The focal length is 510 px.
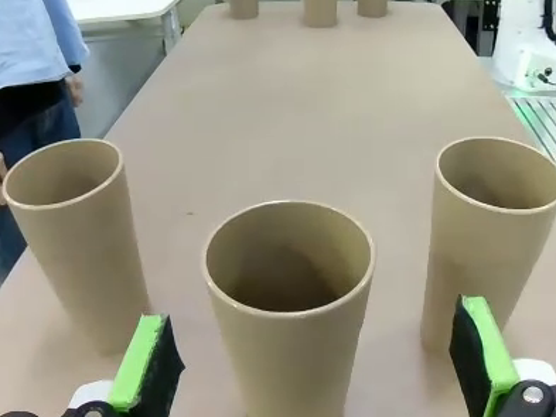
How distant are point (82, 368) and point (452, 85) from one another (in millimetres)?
680

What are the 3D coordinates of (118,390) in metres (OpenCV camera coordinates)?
(-0.035, 0.041, 0.105)

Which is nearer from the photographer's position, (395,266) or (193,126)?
(395,266)

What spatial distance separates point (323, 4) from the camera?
1021 millimetres

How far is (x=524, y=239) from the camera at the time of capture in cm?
28.0

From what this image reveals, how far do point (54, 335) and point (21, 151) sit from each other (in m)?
0.58

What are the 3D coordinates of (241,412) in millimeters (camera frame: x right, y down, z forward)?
(-26, 147, 351)

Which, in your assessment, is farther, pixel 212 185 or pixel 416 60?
pixel 416 60

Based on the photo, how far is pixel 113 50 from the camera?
2580 millimetres

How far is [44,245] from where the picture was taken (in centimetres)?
31.4

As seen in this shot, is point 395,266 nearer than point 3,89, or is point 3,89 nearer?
point 395,266

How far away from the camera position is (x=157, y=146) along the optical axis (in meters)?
0.66

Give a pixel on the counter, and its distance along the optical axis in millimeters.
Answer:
[289,89], 790 millimeters

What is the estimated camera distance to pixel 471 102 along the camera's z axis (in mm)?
731

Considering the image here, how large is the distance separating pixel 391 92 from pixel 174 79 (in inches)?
14.35

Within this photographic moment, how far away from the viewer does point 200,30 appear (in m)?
1.08

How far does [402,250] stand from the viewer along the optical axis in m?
0.48

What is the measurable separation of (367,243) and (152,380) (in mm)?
162
